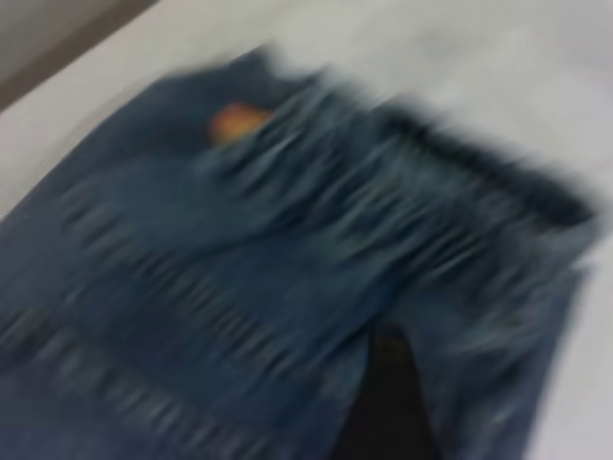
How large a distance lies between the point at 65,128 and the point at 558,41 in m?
0.33

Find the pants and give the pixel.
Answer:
(268, 278)

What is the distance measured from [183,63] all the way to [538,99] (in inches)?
8.98

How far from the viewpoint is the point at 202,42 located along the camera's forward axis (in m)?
0.35

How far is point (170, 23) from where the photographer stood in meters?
0.35

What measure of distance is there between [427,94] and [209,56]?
13.7 cm

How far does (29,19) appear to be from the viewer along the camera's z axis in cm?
36.6

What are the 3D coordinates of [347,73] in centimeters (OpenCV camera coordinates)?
(2.1, -10.2, 36.6)

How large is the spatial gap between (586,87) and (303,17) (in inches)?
7.74

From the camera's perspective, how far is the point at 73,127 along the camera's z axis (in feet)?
1.06

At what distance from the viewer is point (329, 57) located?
36.9cm

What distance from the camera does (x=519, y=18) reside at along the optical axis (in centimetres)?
41.4

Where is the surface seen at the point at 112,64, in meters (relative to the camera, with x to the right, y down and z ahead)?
(-0.115, -0.099, 0.339)

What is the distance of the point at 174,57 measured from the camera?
0.35 meters

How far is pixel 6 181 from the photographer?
0.30 m
